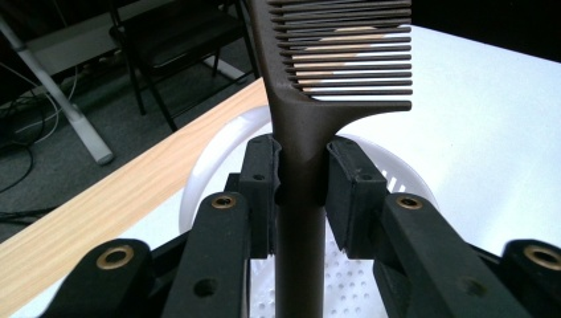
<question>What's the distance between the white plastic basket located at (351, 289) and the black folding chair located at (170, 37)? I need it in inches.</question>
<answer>Approximately 40.4 inches.</answer>
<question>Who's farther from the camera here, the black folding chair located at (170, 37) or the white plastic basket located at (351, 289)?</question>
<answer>The black folding chair.</answer>
